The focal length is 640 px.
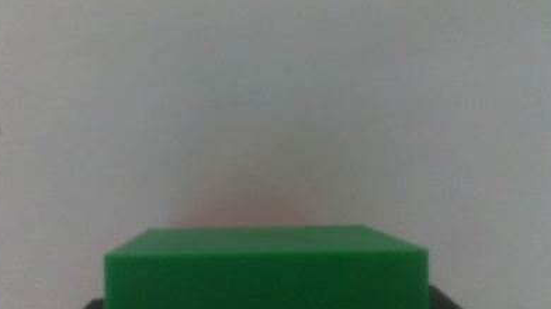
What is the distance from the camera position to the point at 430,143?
213 millimetres

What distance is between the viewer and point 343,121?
0.693 feet

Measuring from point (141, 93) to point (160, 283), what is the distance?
0.109 metres

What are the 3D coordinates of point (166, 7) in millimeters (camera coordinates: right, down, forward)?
(-36, -48, 209)

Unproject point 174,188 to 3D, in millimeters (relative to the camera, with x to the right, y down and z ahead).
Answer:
(-32, 11, 200)

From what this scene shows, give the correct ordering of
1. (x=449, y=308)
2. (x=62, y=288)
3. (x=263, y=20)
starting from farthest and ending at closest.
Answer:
(x=263, y=20), (x=62, y=288), (x=449, y=308)

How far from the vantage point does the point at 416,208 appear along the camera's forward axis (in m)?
0.210

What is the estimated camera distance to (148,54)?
0.675ft

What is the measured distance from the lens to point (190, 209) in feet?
0.655

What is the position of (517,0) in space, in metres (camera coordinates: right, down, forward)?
(0.081, -0.052, 0.222)

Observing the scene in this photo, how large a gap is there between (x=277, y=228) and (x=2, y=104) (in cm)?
9.5

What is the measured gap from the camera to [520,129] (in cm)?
21.6

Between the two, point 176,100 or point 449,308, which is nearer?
point 449,308

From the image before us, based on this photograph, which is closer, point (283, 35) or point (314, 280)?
point (314, 280)

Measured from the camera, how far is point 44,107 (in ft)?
0.654

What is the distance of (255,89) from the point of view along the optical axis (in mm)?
209

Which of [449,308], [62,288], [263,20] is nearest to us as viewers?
[449,308]

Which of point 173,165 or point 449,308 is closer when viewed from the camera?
point 449,308

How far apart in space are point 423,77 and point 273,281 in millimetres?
129

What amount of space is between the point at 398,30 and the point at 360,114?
3.2 cm

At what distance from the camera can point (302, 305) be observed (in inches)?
4.20

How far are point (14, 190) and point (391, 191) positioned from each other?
0.393ft

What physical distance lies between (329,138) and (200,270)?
0.111m
